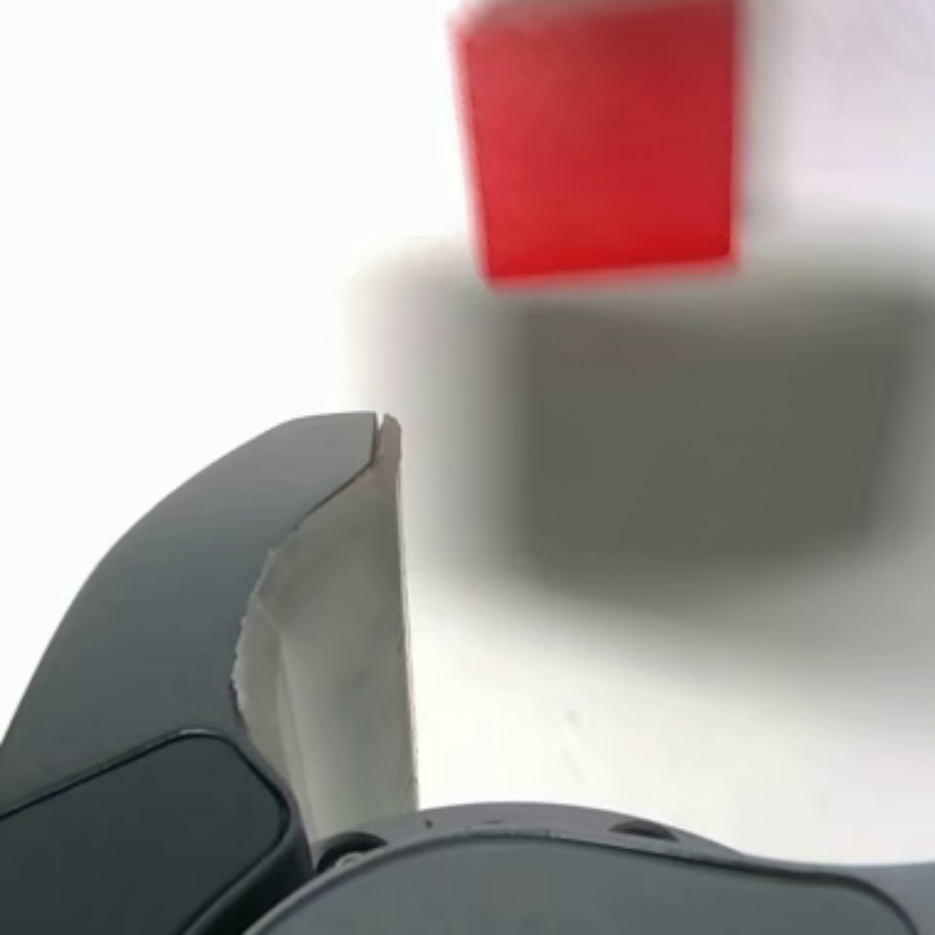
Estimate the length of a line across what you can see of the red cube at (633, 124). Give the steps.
Actual size ≈ 3.9 cm
Endpoints: (464, 139), (735, 115)
Size in pixels = √((735 − 464)² + (139 − 115)²) = 272 px
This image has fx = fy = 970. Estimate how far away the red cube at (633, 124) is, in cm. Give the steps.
Depth = focal length × actual size / size in pixels = 970 × 3.9 / 272 = 13.9 cm
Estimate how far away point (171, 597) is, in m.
0.09
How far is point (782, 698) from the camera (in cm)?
24.6
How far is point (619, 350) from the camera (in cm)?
20.3
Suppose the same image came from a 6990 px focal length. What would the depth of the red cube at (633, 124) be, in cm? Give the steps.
Depth = focal length × actual size / size in pixels = 6990 × 3.9 / 272 = 100.2 cm
